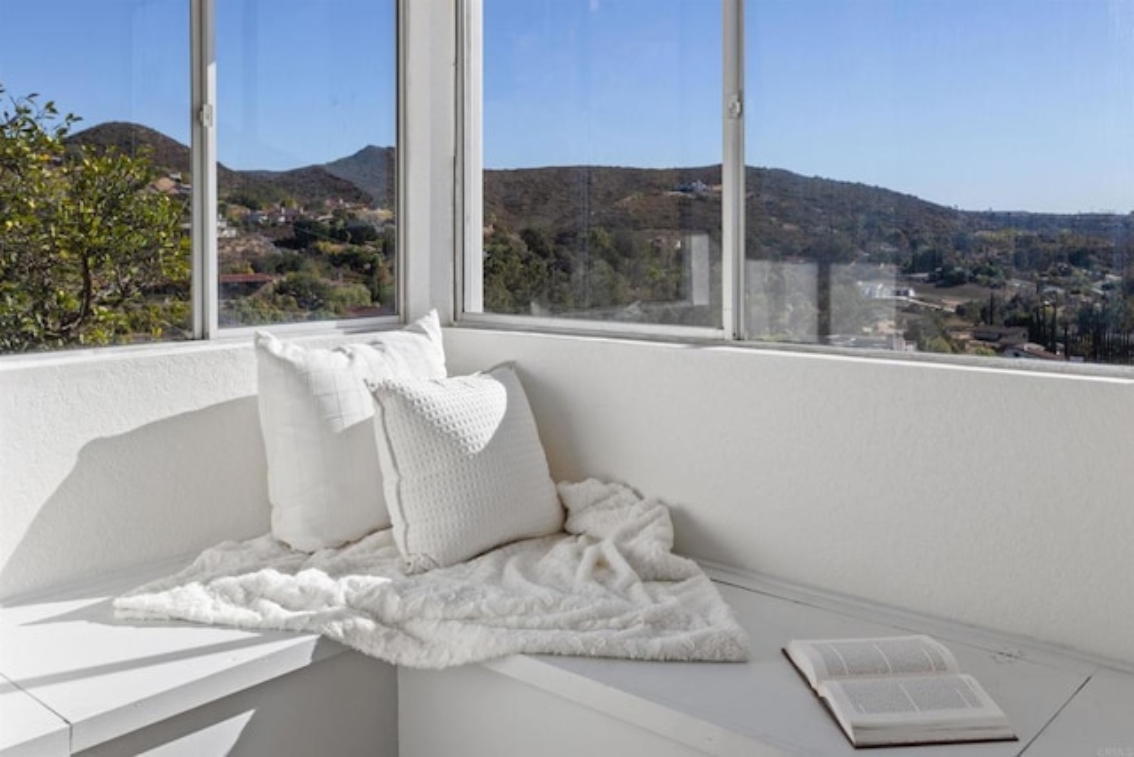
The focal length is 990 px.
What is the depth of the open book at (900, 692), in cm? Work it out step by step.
Opposite edges: (783, 648), (1015, 737)
Actual size: about 40.2 cm
Apparent size = sqrt((1015 - 783)^2 + (737 - 648)^2) = 248 px
Depth = focal length * actual size / apparent size = 990 * 40.2 / 248 = 160.5 cm
